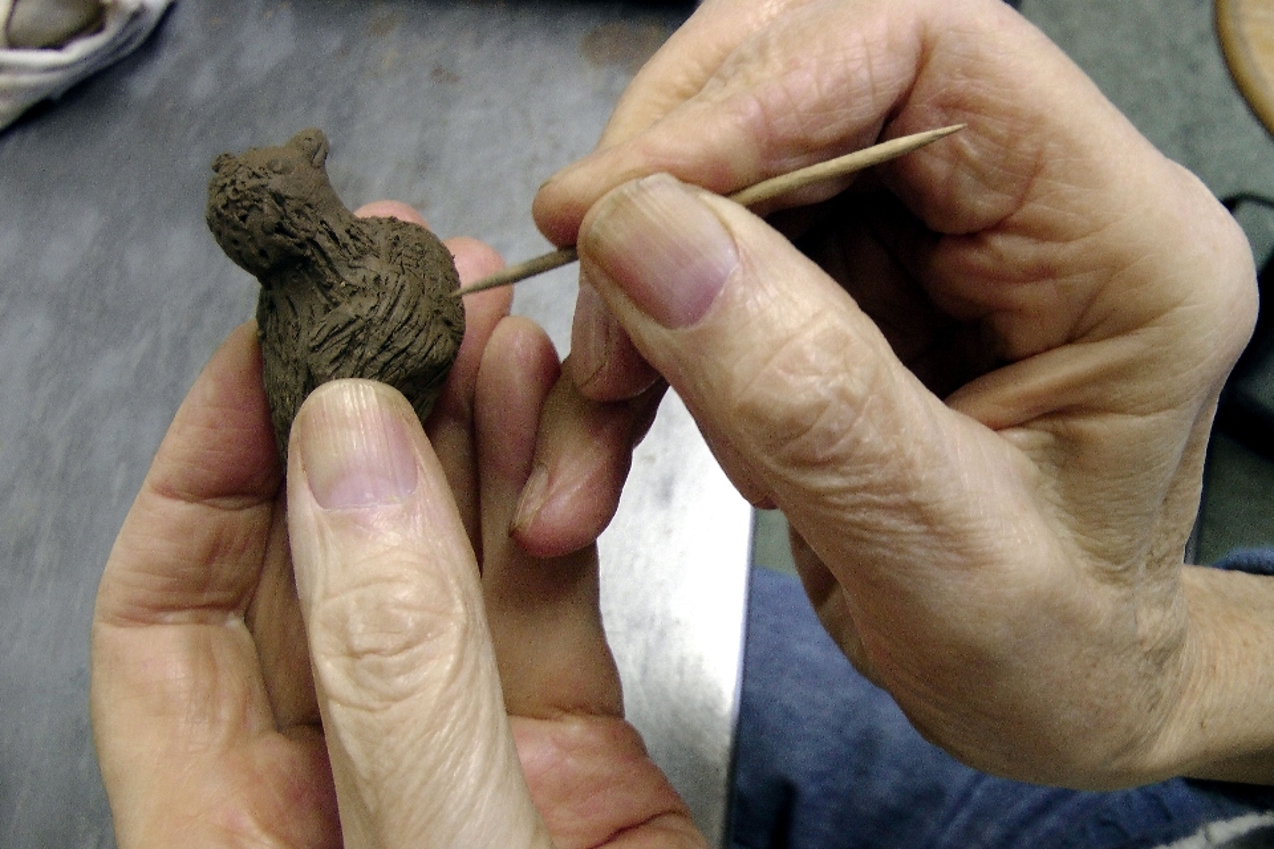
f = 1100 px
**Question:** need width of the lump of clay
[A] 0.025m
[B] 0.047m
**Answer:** [A]

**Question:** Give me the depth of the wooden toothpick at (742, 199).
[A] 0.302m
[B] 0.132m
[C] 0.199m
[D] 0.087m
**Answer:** [B]

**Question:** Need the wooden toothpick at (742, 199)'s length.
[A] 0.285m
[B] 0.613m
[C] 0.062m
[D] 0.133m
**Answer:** [C]

